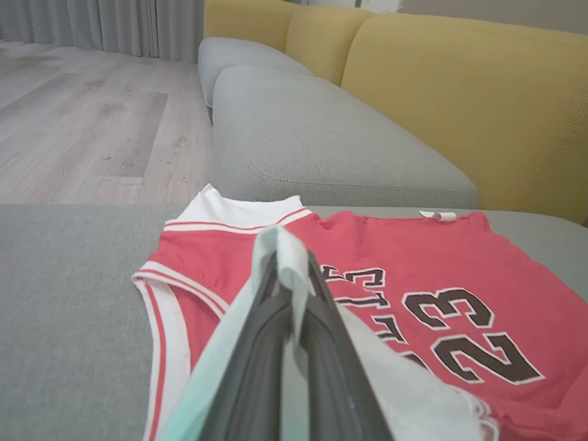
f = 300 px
1. between the point at [187, 161] and the point at [457, 204] which is further from camera
point at [187, 161]
2. between the point at [107, 353] and the point at [204, 282] which is further from camera
point at [204, 282]
3. between the point at [522, 64] and the point at [178, 247] which is further from camera
point at [522, 64]
4. What is the true 3D distance from the point at [178, 247] to the point at [187, 161]? [inches] Leave out the unit.
42.3
